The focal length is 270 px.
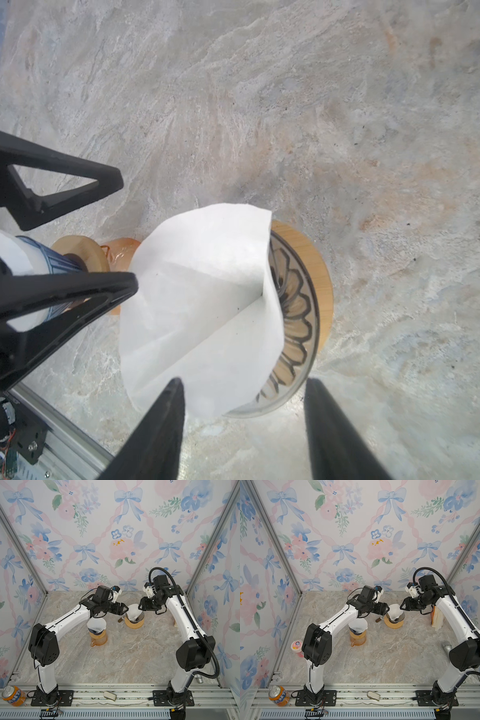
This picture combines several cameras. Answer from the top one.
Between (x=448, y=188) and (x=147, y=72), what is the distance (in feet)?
1.370

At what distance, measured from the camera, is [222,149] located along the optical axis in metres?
0.357

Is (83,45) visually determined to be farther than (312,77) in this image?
Yes

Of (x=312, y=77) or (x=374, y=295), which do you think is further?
(x=312, y=77)

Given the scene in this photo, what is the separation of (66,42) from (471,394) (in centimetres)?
72.9

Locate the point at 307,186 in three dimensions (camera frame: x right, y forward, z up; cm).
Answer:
(7.9, 31.6, 5.9)

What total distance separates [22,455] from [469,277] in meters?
0.731

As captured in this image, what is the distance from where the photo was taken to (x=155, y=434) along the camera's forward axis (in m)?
0.069

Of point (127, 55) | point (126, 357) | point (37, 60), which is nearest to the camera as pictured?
point (126, 357)

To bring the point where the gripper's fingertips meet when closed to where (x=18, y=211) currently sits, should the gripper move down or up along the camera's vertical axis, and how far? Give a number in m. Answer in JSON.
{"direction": "up", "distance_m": 0.068}

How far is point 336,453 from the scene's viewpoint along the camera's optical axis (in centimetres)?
6.3

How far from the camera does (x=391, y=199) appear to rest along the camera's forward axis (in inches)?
11.13

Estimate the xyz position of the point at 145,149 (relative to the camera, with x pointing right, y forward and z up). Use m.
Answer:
(-0.141, 0.404, 0.126)

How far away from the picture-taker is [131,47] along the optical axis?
1.371 feet

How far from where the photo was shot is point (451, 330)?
262 mm

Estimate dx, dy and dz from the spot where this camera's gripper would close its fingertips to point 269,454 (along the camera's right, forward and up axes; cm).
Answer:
(3.5, 23.2, -19.4)

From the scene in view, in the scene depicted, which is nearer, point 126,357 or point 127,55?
point 126,357

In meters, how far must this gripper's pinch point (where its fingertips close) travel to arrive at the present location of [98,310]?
0.089

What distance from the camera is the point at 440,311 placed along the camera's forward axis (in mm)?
265

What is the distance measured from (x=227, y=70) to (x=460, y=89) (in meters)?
0.264

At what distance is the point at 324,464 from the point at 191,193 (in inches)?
13.21

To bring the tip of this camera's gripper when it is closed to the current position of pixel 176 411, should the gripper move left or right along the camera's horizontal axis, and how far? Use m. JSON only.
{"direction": "left", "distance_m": 0.020}

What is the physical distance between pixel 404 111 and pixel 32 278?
0.339m

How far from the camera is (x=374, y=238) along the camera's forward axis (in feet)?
0.947

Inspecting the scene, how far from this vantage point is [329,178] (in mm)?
307

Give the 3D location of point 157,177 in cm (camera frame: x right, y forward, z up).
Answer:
(-12.0, 39.6, 8.6)

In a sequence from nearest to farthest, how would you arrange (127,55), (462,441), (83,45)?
(462,441) < (127,55) < (83,45)
